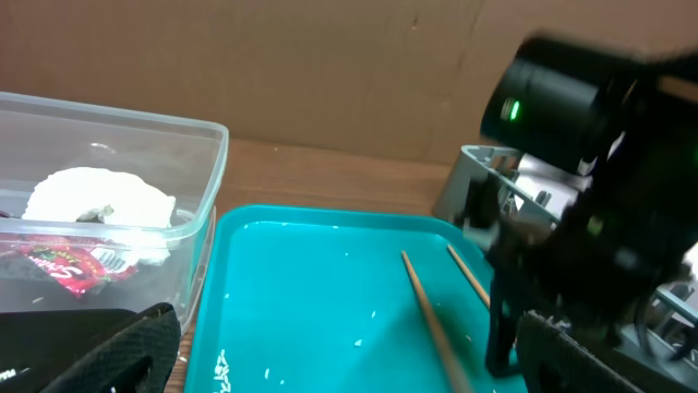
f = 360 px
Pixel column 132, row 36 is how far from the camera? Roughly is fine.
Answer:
Roughly 49 cm.
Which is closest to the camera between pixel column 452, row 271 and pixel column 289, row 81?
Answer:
The closer one is pixel column 452, row 271.
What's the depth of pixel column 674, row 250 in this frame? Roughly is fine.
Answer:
17 cm, roughly.
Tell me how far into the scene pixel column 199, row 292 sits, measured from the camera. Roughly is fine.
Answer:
Maybe 29 cm.
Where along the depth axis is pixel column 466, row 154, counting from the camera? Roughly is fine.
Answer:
The depth is 47 cm.
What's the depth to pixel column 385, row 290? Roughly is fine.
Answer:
Depth: 35 cm.
